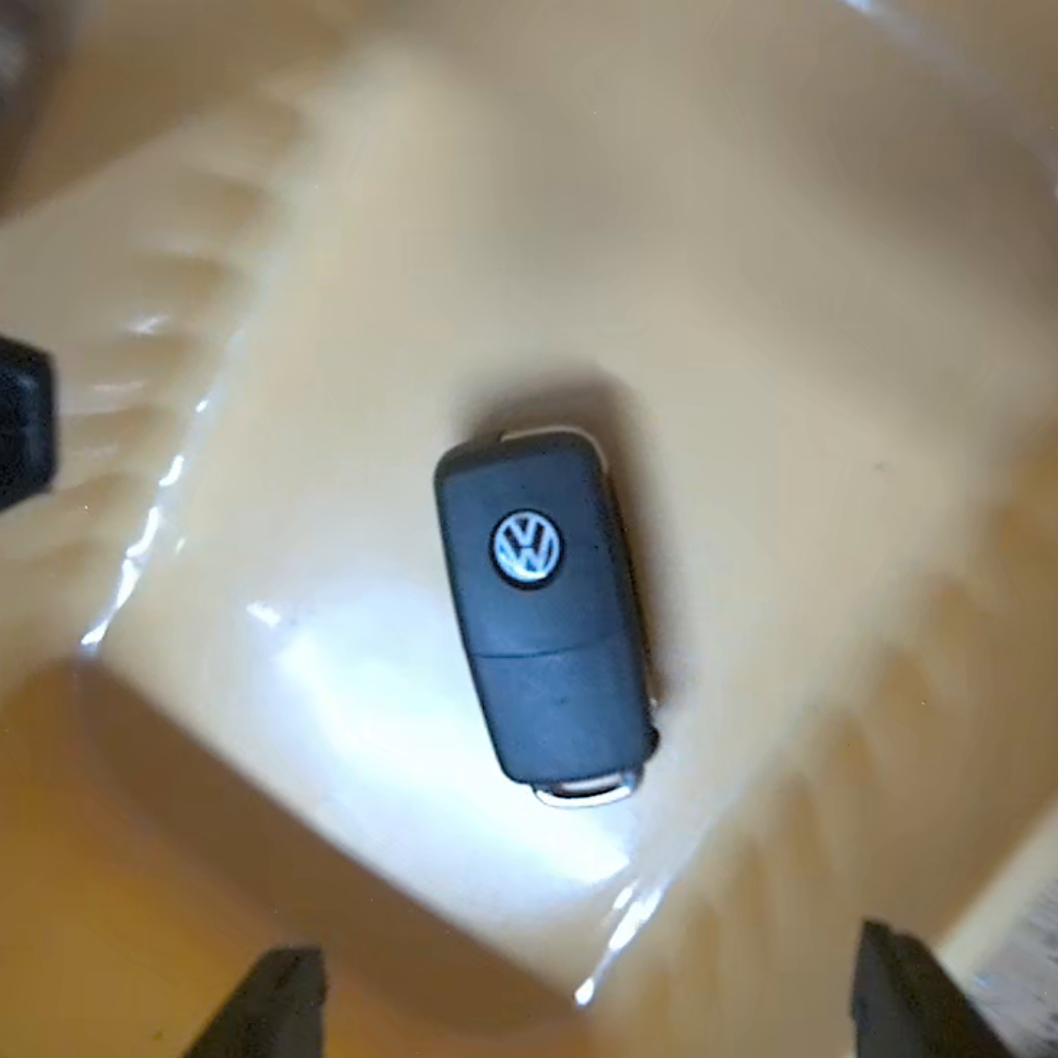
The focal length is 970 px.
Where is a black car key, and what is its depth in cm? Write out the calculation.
Position in the image: (534, 536)
Edges: (513, 437), (584, 804)
Size in the image = √((584 − 513)² + (804 − 437)²) = 374 px
Actual size ≈ 6.9 cm
Depth = focal length × actual size / size in the image = 970 × 6.9 / 374 = 17.9 cm
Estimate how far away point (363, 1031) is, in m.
0.201
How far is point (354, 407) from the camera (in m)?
0.190
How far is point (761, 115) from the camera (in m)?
0.171
